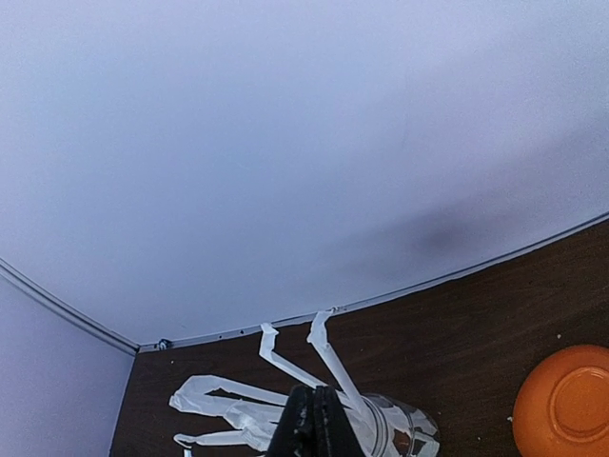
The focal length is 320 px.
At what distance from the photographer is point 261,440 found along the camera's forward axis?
0.335ft

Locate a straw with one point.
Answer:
(335,369)

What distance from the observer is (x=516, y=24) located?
0.152 metres

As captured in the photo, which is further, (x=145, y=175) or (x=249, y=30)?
(x=145, y=175)

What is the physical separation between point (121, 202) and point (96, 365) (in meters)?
0.585

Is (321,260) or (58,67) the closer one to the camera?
(58,67)

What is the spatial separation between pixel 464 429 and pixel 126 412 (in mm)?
690

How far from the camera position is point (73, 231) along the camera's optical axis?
1.257ft

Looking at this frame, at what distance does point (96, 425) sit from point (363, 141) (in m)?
0.849

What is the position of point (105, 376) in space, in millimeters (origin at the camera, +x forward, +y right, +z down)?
(643, -514, 381)

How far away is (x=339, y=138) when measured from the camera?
24.1cm

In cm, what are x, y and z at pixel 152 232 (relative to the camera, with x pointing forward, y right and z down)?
(35.7, -18.7, 0.8)

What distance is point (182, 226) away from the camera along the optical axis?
341 mm

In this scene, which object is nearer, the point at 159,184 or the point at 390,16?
the point at 390,16

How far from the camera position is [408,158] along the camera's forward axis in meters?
0.245

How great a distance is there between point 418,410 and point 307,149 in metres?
0.256

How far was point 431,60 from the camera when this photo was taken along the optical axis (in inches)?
7.29

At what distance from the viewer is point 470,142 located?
0.226m
